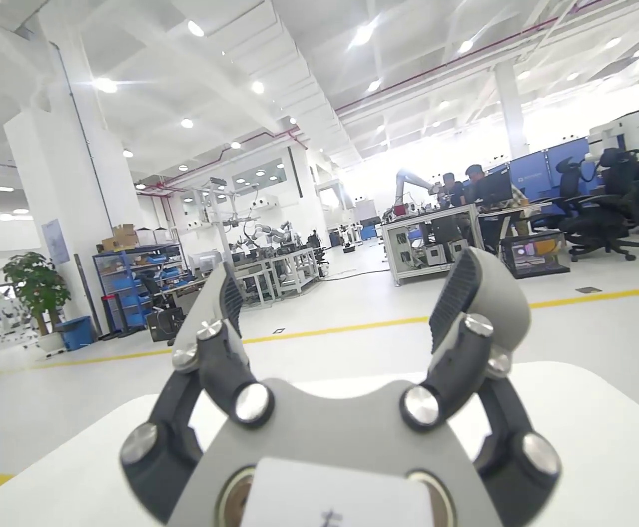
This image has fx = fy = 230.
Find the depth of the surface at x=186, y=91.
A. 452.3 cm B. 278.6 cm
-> A
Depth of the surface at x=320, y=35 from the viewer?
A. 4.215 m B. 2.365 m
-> A
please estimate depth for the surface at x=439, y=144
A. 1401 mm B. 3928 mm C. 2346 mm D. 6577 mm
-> D
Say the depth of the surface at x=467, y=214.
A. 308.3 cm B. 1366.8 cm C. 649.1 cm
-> A
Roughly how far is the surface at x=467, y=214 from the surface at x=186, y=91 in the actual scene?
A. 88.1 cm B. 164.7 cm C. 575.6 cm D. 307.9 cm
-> C
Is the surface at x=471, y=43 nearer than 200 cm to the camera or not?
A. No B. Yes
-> A
